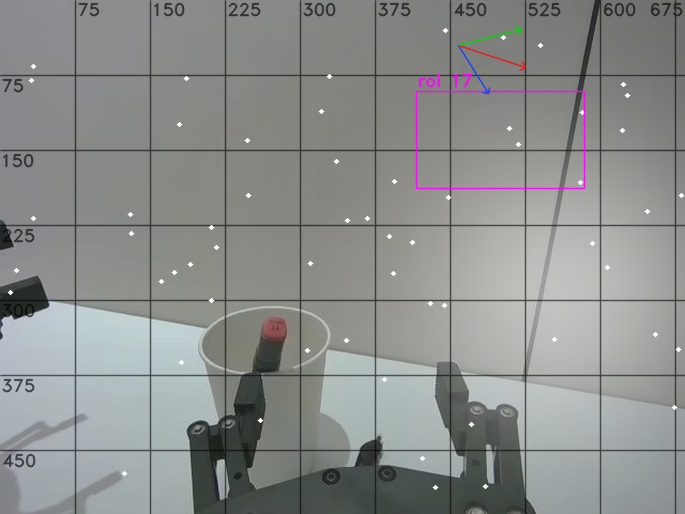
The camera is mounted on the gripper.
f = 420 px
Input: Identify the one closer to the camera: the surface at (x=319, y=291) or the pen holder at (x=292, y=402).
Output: pen holder at (x=292, y=402)
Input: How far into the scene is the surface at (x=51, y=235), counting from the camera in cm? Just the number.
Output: 52.4
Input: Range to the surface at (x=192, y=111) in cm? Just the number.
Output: 42.1
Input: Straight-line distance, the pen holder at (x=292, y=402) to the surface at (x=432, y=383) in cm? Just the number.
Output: 20.0
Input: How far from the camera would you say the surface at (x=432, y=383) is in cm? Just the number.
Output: 41.8
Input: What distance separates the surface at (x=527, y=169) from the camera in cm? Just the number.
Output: 35.9
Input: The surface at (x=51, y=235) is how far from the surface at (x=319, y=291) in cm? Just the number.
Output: 35.2
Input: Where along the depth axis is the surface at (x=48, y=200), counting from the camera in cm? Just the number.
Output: 50.6
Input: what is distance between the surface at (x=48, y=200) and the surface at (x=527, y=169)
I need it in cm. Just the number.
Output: 53.4
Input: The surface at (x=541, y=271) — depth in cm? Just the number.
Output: 38.8
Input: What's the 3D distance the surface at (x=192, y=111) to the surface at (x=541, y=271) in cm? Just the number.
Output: 37.1
